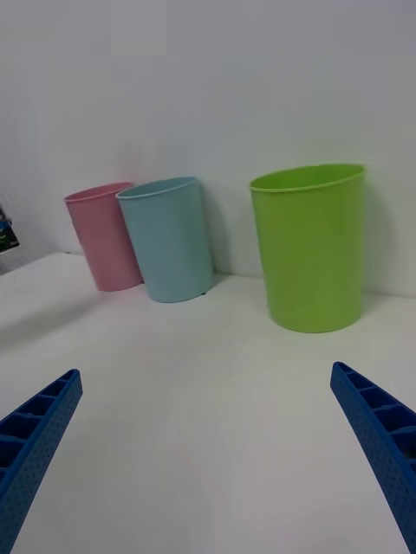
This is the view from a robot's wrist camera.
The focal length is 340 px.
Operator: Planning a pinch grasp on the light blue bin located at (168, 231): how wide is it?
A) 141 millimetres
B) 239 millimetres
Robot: A
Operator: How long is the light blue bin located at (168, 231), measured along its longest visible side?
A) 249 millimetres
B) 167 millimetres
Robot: A
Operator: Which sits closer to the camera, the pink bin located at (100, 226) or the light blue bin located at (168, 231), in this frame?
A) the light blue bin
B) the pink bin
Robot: A
